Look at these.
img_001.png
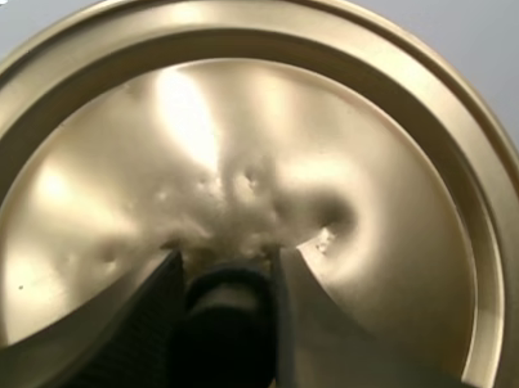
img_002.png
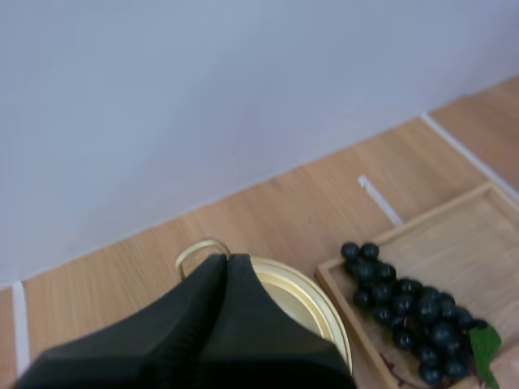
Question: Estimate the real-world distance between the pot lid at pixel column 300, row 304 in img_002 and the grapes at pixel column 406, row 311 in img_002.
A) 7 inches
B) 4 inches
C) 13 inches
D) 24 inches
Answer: B

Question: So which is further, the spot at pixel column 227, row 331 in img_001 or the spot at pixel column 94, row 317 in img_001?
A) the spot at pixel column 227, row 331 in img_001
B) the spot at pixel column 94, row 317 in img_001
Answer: A

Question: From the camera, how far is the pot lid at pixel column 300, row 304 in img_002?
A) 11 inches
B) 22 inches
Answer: A

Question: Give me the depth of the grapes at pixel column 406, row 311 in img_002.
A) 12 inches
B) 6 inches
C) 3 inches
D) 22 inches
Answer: A

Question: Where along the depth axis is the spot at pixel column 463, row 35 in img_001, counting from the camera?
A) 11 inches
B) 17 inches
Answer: B

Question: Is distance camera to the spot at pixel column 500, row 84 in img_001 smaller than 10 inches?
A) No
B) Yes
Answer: A

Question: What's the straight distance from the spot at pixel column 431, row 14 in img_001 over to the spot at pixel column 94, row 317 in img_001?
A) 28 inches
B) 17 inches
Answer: B

